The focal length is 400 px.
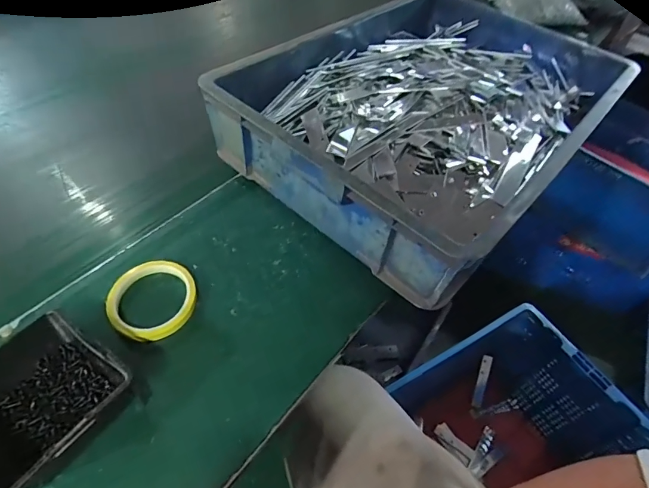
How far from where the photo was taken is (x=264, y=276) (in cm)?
50.9

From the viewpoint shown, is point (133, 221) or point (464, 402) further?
point (464, 402)

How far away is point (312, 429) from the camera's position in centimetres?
61.7

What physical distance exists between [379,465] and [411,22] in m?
0.80

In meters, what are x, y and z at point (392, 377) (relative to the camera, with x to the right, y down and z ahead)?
(0.204, 0.403, 1.224)

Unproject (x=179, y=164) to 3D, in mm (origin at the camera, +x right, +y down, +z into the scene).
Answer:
(-243, -133, 679)

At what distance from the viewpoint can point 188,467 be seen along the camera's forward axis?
0.36 m

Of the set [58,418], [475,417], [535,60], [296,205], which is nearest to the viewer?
[58,418]

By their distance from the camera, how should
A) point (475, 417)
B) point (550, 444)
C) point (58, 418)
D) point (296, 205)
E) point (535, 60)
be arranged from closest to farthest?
point (58, 418)
point (296, 205)
point (535, 60)
point (550, 444)
point (475, 417)

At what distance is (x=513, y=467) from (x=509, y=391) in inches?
8.90

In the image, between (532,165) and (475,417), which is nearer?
(532,165)

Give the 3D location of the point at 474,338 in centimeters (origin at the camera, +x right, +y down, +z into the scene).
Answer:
(43.4, 27.4, 117.0)

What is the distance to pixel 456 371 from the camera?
48.57 inches

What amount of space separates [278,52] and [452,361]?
1011 millimetres

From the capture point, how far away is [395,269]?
1.567ft

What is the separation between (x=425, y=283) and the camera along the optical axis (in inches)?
17.90

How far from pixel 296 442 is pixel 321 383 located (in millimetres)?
100

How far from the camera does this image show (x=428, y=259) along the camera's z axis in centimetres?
42.5

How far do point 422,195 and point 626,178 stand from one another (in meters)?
0.75

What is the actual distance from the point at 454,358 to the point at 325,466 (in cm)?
77.9

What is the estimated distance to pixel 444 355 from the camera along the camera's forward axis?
125.9cm

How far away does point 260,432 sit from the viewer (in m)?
0.38

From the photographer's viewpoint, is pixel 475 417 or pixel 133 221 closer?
pixel 133 221
